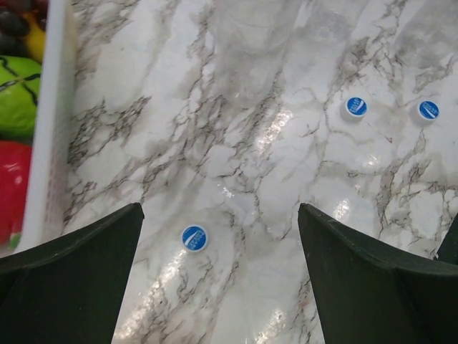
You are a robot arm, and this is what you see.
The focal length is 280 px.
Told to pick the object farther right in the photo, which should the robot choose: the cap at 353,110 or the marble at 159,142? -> the cap
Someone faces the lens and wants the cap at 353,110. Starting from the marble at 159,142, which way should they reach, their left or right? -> left
